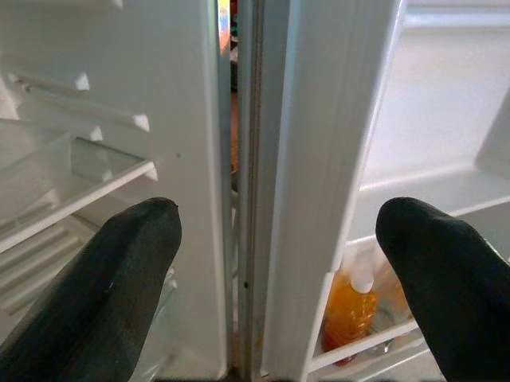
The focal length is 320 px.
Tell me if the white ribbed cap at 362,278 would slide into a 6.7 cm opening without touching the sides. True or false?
True.
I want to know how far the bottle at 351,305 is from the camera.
About 45.3 cm from the camera.
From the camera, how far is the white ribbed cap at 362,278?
Estimated at 44.3 cm.
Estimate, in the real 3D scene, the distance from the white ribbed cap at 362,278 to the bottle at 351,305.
About 4.4 cm apart.
